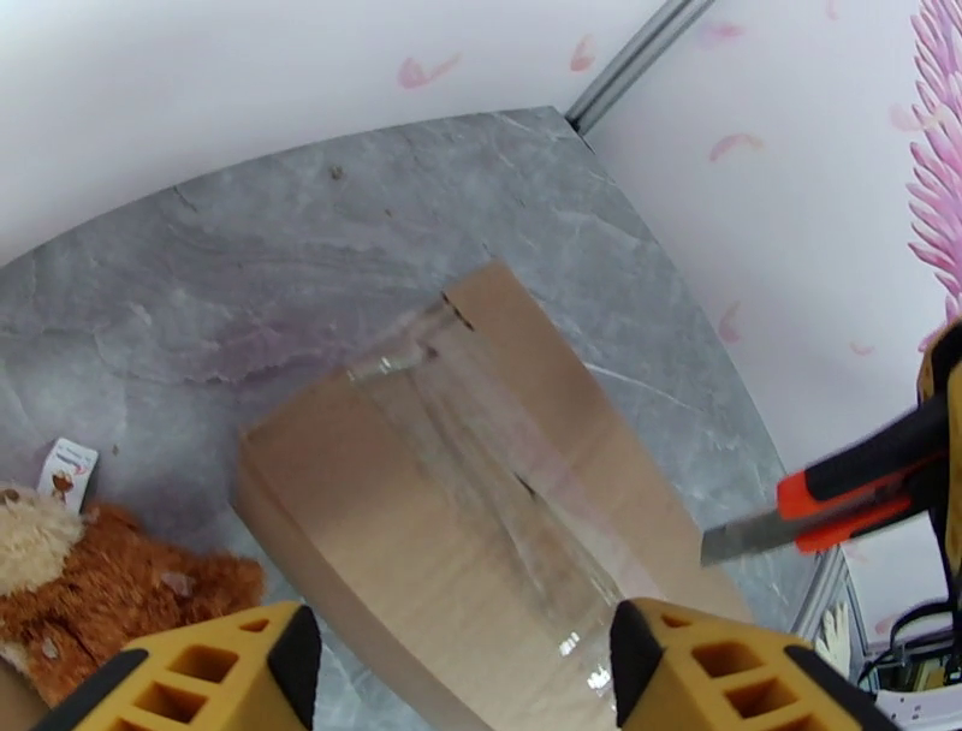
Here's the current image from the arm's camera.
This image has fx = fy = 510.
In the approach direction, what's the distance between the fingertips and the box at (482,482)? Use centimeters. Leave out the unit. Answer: 7.4
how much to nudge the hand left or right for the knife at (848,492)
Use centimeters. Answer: right 10.5
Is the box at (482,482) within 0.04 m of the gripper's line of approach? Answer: yes
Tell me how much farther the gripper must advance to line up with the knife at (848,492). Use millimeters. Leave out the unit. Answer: 22
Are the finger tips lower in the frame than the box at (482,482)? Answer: yes
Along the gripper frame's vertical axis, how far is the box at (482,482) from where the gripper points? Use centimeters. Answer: down 2.4
